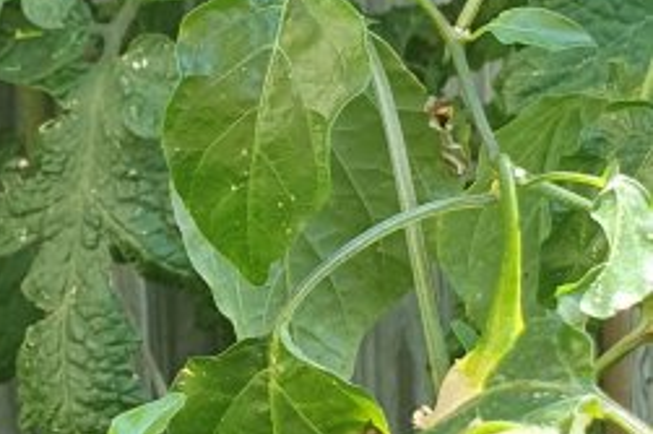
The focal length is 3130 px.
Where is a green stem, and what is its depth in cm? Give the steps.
Position in the image: (409, 206)
Opposite edges: (368, 32), (435, 391)
Span in pixels = sqrt((435 - 368)^2 + (391 - 32)^2) = 365 px
True span: about 7.1 cm
Depth = focal length * true span / span in pixels = 3130 * 7.1 / 365 = 60.9 cm
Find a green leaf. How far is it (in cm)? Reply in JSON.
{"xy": [79, 253], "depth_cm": 80.5}
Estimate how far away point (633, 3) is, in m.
0.790
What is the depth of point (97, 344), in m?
0.789
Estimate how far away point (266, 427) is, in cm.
60.8
